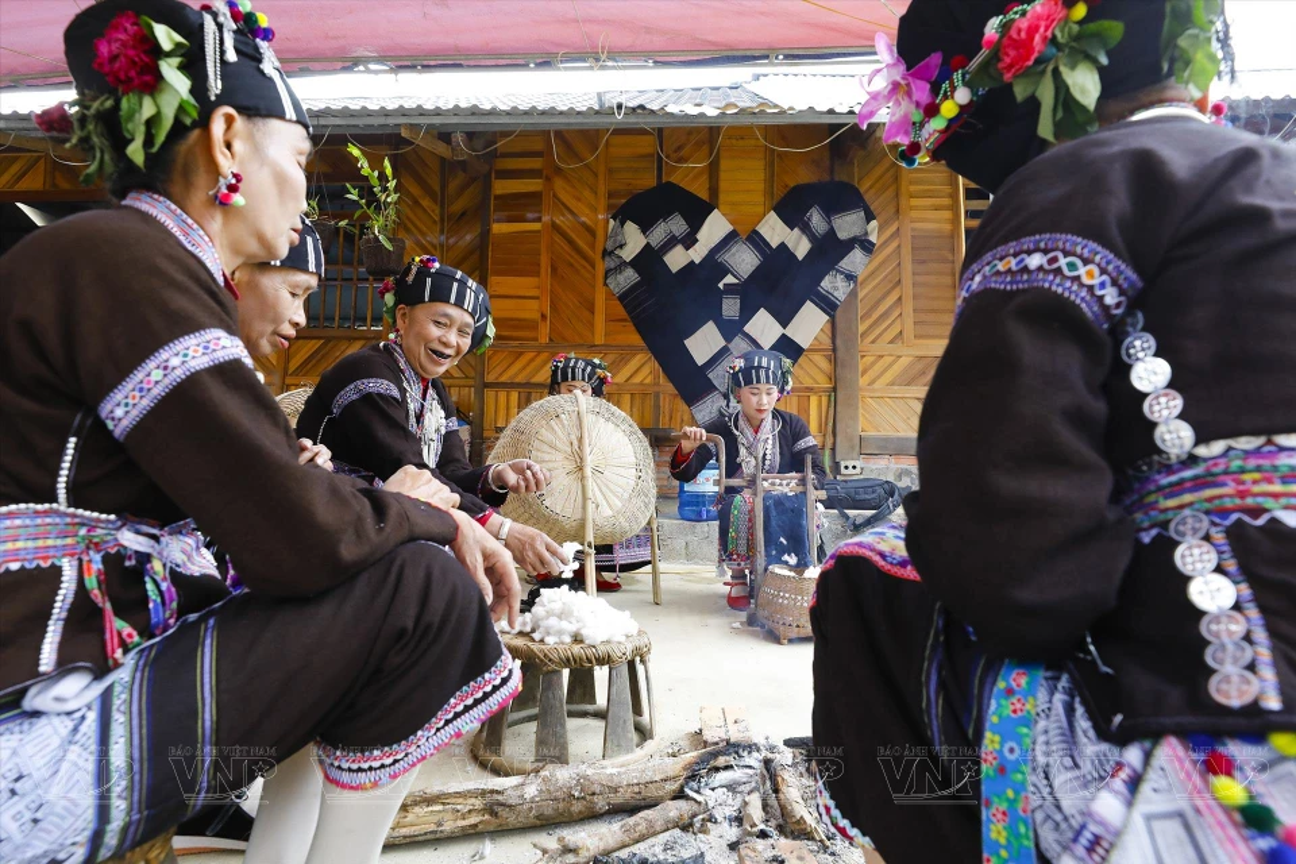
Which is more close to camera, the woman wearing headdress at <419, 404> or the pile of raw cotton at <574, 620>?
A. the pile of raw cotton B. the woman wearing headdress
A.
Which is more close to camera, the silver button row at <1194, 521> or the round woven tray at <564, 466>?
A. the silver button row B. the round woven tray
A.
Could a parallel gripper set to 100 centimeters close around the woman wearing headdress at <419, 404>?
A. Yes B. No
A.
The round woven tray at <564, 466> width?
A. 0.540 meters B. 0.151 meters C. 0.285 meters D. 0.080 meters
A.
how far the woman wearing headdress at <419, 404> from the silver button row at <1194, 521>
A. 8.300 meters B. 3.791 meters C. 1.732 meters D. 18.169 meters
C.
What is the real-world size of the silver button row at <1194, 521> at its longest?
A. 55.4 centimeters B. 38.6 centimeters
B.
